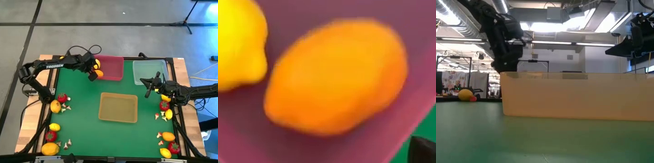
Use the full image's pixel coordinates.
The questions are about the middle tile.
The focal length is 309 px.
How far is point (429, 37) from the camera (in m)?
0.205
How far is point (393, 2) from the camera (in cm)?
20.9
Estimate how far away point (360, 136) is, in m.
0.188
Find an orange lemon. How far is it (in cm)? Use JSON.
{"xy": [336, 76], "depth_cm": 15.3}
